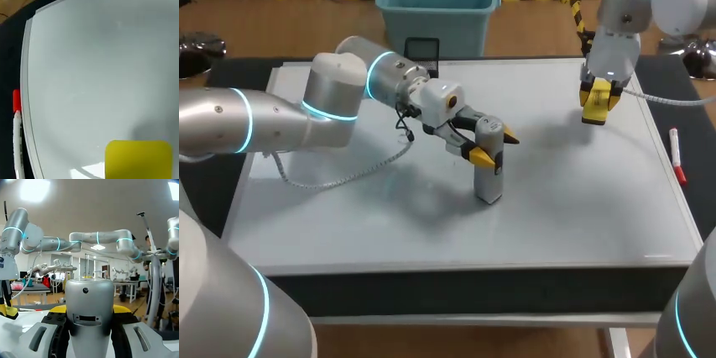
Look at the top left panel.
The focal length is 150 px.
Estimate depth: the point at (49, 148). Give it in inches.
About 7.6 in.
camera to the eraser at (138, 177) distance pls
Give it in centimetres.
Around 8.3 cm.
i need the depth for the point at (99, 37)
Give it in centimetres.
Around 22.4 cm.
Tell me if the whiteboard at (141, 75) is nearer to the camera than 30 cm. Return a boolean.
true
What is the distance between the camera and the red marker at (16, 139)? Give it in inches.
That's 8.3 in.
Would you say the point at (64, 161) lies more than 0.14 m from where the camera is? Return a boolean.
true
